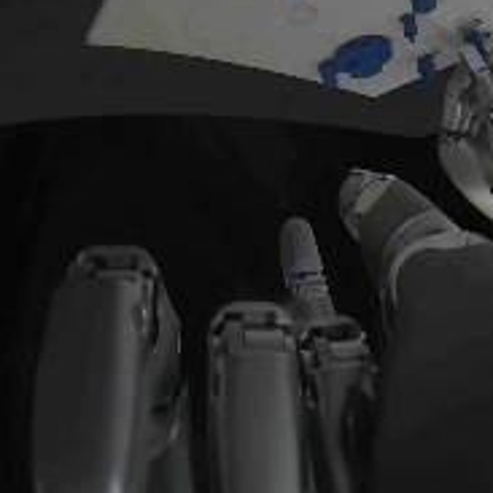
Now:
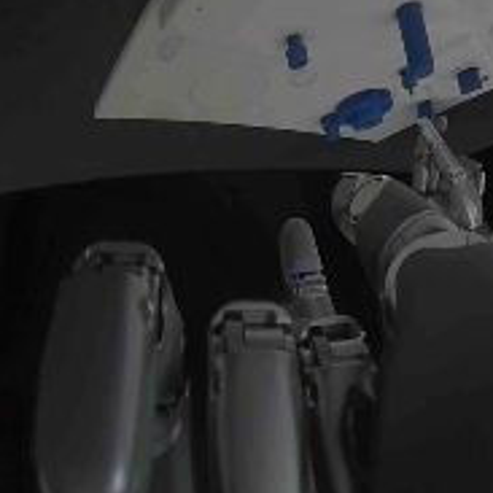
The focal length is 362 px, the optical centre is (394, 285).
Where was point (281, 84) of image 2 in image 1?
[279, 21]
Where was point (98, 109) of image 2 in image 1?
[91, 34]
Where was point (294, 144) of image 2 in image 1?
[290, 91]
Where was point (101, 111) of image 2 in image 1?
[93, 37]
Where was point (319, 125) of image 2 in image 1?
[316, 71]
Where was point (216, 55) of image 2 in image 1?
out of view
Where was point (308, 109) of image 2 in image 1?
[306, 51]
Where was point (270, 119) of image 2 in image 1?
[267, 60]
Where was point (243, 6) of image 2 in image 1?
out of view
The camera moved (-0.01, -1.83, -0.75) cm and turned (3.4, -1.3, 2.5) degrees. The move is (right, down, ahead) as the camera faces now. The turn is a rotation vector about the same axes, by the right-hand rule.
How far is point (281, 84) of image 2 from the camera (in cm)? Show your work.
In image 1: (279, 21)
Lens distortion: too large to triangulate
Depth by eye ~ 27.2 cm
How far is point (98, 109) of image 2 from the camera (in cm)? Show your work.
In image 1: (91, 34)
Lens distortion: too large to triangulate
Depth by eye ~ 19.3 cm
